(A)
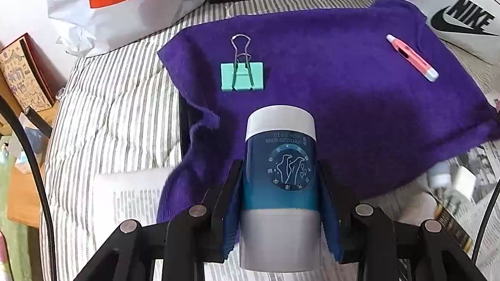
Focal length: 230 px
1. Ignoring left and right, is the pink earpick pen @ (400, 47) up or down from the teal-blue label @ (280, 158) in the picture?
up
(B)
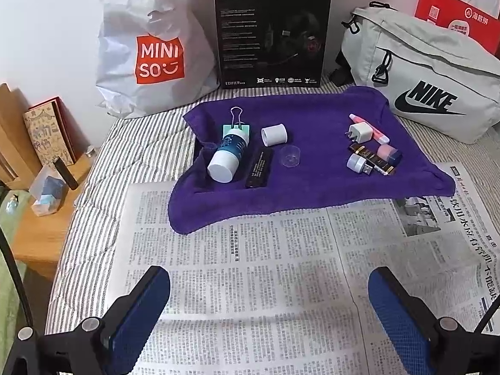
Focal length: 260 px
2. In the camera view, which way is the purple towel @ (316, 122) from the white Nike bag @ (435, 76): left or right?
left
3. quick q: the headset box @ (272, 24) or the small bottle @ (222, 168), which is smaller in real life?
the small bottle
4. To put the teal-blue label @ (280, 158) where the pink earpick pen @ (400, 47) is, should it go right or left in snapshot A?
right
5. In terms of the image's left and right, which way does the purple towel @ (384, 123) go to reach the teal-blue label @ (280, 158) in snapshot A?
left
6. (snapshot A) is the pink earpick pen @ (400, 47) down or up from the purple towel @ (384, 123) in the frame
up
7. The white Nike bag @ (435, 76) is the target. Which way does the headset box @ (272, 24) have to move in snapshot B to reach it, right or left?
right
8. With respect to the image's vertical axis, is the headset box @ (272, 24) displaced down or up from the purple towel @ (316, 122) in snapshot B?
up
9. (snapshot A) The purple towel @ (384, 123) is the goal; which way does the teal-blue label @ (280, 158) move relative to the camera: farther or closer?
farther
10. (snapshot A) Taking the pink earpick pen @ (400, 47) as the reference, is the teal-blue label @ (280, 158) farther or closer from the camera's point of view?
closer
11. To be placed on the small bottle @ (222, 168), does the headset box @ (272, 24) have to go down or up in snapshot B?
down
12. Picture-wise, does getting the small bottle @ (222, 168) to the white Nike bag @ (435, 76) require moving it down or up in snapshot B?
up
